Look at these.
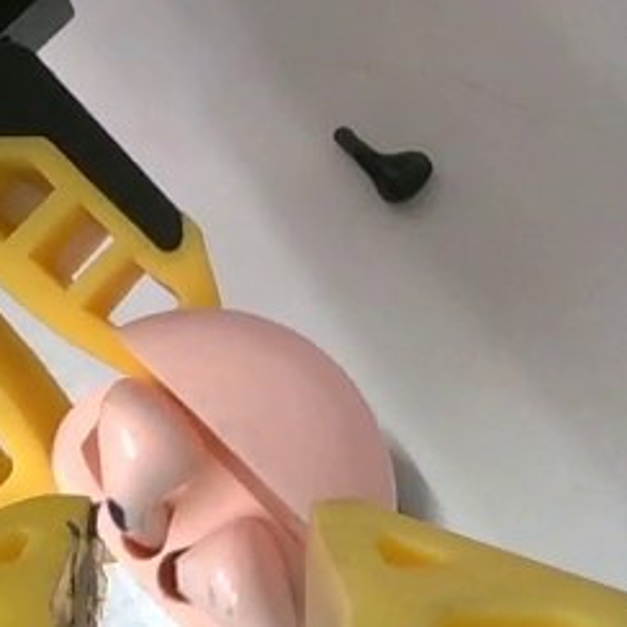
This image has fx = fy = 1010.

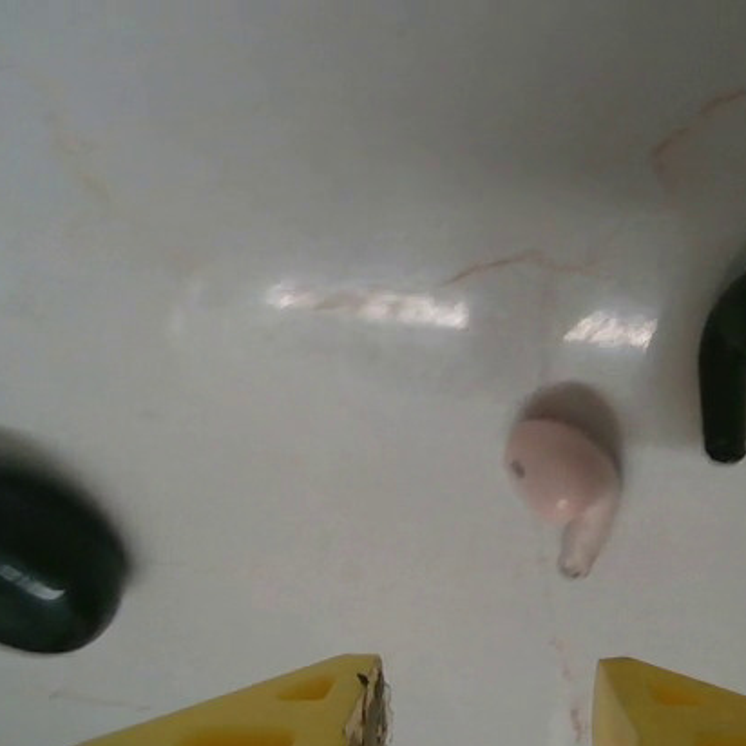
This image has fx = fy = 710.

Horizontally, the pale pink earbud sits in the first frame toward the left.
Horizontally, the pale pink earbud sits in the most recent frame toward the right.
